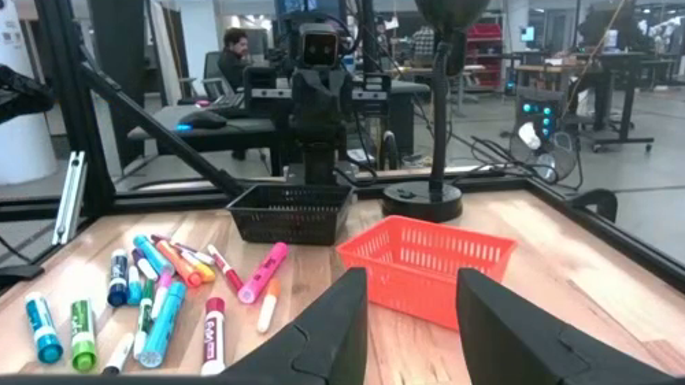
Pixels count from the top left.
### Is the point at [647, 132] less than 200 cm from the camera? Return a boolean.
False

### Does the point at [396, 345] appear deeper in the image than the point at [645, 29]? Return a boolean.
False

### For this photo, is the point at [429, 19] or the point at [662, 366] closer to the camera?
The point at [662, 366]

### Please report the distance between the lens and the point at [159, 324].
About 40.9 cm

